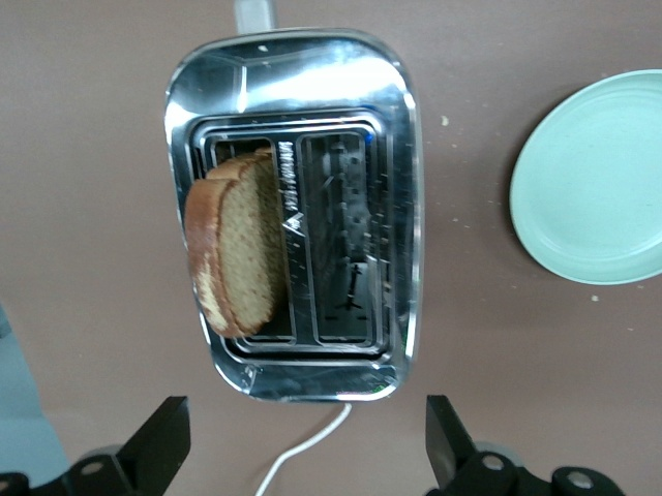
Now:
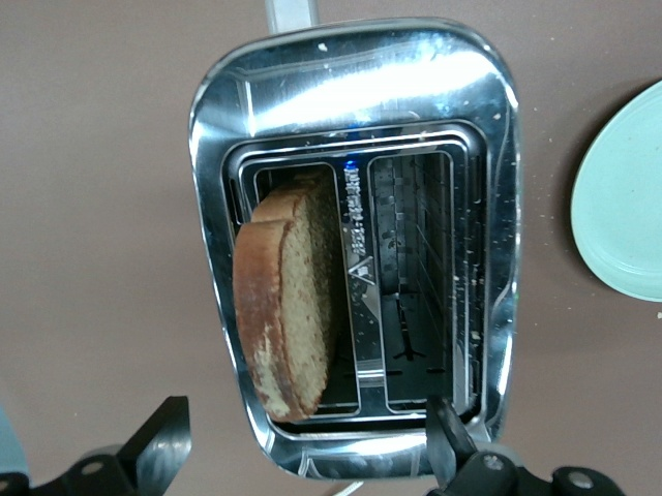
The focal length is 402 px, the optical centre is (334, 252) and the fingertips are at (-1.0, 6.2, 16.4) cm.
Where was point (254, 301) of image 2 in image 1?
[199, 234]
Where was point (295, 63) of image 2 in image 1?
[242, 59]
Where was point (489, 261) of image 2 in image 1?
[393, 222]
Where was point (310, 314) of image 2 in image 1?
[254, 257]
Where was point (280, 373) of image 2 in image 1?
[218, 291]
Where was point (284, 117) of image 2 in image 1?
[234, 100]
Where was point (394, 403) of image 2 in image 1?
[324, 338]
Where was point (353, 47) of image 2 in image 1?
[285, 48]
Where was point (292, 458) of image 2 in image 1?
[241, 377]
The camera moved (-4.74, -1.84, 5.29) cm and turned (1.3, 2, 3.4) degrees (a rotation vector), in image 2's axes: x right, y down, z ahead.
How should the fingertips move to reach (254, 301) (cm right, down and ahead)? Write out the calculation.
Match in image 1: (199, 234)
Lens distortion: small
Without the rotation = (199, 234) rotated by (-1.3, -2, -3.4) degrees = (183, 252)
Shift in x = 183 - 254 = -71 px
Pixels from centre = 183 - 334 = -151 px
Depth = (focal length * move right - pixels from centre * move ahead) / shift = (402 * (-4.74) - (-151) * 5.29) / (-71) = (-1905.48 - (-798.79)) / (-71) = -1106.69 / (-71) = 15.6 cm
Right of the camera = (x - centre x) * depth / focal length = (254 - 334) * 15.6 / 402 = -3.1 cm
Down from the camera = (y - centre y) * depth / focal length = (301 - 252) * 15.6 / 402 = 1.9 cm
From the fingertips = (right, down, depth) - fingertips = (-3.1, 1.9, 15.6) - (-1.0, 6.2, 16.4) = (-2.1, -4.3, -0.8) cm
Would the fingertips close on that exact spot? no
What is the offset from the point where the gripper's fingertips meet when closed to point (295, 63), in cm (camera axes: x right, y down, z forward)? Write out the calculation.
Match in image 1: (242, 59)
Lens distortion: small
Without the rotation = (242, 59) rotated by (-1.3, -2, -3.4) degrees = (217, 75)
Shift in x = 217 - 295 = -78 px
Pixels from centre = 217 - 334 = -117 px
Depth = (focal length * move right - pixels from centre * move ahead) / shift = (402 * (-4.74) - (-117) * 5.29) / (-78) = (-1905.48 - (-618.93)) / (-78) = -1286.55 / (-78) = 16.5 cm
Right of the camera = (x - centre x) * depth / focal length = (295 - 334) * 16.5 / 402 = -1.6 cm
Down from the camera = (y - centre y) * depth / focal length = (63 - 252) * 16.5 / 402 = -7.8 cm
From the fingertips = (right, down, depth) - fingertips = (-1.6, -7.8, 16.5) - (-1.0, 6.2, 16.4) = (-0.6, -14.0, 0.1) cm
Would the fingertips close on that exact spot? no
